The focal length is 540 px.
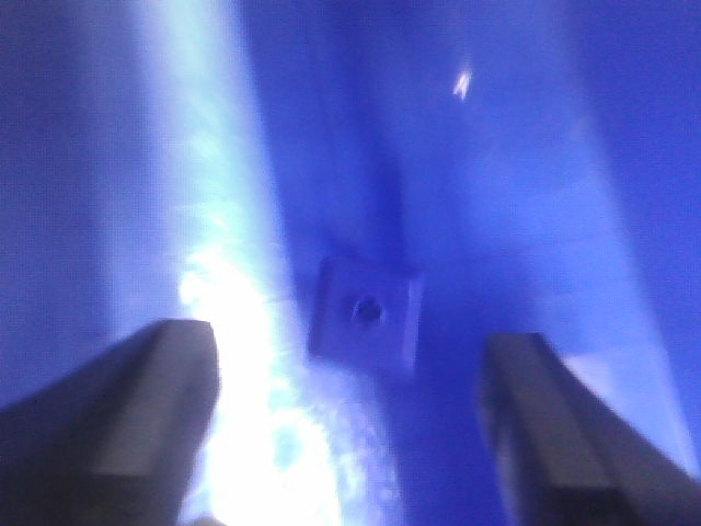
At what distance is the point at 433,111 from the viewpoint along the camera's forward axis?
32.3cm

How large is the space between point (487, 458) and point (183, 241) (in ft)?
0.660

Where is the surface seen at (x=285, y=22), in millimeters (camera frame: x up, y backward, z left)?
(134, -336, 31)

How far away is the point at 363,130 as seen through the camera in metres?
0.320

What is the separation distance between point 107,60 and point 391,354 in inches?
9.73

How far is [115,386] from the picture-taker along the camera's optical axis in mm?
83

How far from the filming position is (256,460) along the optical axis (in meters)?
0.275

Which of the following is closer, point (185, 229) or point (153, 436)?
point (153, 436)

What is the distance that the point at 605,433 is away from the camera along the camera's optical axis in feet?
0.254

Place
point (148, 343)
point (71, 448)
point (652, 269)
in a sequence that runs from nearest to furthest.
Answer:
point (71, 448)
point (148, 343)
point (652, 269)

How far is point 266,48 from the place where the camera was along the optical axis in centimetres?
33.2

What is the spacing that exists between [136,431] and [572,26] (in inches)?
12.50

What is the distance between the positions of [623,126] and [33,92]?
0.318 m

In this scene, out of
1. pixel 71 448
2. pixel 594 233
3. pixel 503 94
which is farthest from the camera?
pixel 503 94

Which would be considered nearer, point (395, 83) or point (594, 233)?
point (594, 233)

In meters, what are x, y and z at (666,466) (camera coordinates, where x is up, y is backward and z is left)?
(-0.030, -0.070, -0.043)

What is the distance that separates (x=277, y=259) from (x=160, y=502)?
0.741 feet

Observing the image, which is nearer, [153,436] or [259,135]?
[153,436]

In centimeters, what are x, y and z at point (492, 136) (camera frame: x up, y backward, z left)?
(6.0, -31.9, -9.2)

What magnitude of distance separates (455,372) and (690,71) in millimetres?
177

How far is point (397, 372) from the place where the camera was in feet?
0.725

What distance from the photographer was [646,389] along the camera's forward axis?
0.284m

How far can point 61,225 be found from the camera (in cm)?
29.9
